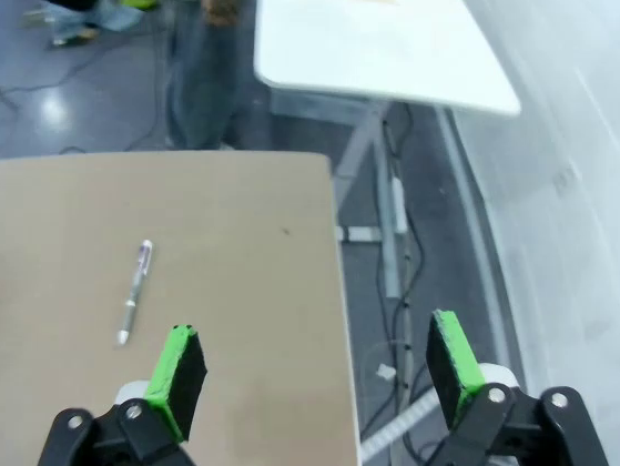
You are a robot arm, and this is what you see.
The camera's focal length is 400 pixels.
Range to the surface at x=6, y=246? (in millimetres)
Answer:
about 475 mm
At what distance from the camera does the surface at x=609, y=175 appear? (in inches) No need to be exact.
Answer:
about 40 in
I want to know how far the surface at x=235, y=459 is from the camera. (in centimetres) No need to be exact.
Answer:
about 42 cm
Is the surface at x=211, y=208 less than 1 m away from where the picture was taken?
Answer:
yes
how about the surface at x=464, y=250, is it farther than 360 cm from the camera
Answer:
no
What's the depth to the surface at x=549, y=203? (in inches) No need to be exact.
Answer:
about 52 in
